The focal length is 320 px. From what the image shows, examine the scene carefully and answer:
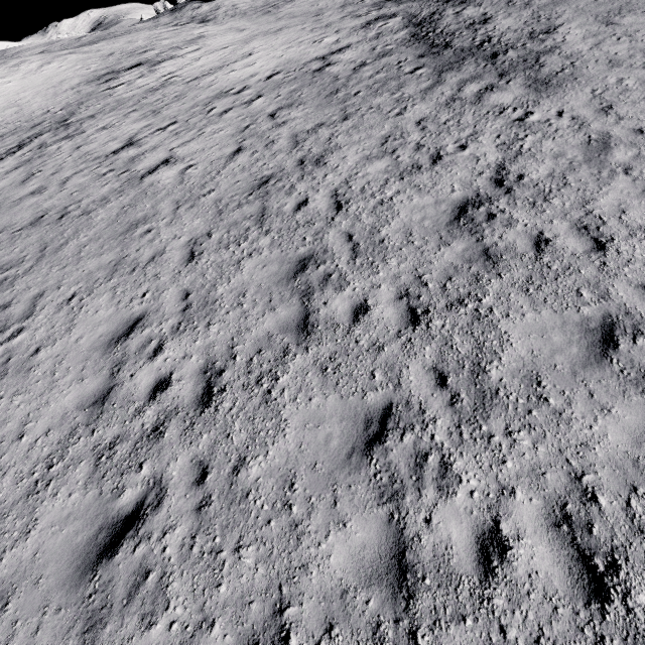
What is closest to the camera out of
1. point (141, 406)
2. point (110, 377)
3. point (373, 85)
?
point (141, 406)

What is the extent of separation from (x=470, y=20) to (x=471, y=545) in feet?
73.8

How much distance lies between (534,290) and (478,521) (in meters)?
4.25

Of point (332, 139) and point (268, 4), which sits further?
point (268, 4)

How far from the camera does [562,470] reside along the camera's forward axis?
14.2 ft

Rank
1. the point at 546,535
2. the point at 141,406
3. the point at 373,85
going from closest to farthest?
the point at 546,535
the point at 141,406
the point at 373,85

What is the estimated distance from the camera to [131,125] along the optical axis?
14.7 metres

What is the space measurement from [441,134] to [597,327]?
7.54 metres

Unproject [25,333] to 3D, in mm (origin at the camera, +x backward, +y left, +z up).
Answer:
(-7645, 7035, -251)

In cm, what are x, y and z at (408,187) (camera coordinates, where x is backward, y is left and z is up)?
(-870, -232, 363)

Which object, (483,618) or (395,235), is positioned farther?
(395,235)

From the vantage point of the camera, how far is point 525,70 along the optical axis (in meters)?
11.7

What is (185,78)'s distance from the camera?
17938 mm

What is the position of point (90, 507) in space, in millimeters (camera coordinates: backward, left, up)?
(-5020, 3616, -2878)

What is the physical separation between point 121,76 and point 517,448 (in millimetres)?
27554

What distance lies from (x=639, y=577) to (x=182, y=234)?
10.7 m

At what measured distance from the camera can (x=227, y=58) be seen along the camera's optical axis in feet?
63.1

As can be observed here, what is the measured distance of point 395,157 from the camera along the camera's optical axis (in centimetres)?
967

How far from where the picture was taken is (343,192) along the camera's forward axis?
9031 mm

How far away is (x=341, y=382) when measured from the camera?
5.62 m

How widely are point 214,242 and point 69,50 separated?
28.5 m

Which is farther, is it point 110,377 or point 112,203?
point 112,203

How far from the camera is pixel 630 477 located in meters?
4.16
